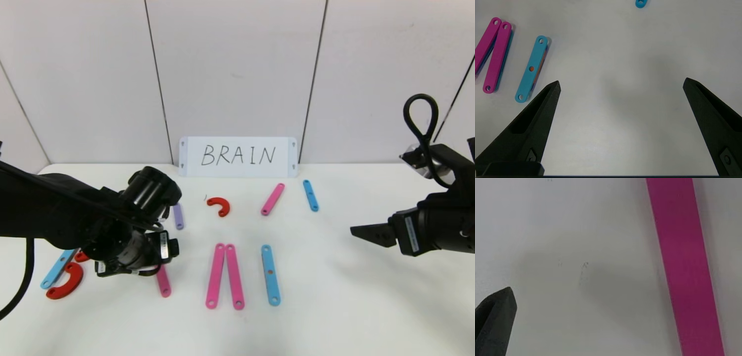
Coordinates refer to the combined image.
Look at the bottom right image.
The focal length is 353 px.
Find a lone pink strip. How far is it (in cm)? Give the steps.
Pixel: (685, 278)
Edge pixels: (666, 277), (708, 269)
Apparent size = √((708 - 666)² + (277 - 269)²) = 43 px
Physical size ≈ 1.8 cm
Distance = focal length · physical size / apparent size = 353 · 1.8 / 43 = 14.8 cm
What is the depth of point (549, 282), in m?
0.155
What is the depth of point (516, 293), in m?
0.157
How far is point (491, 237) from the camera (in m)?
0.151
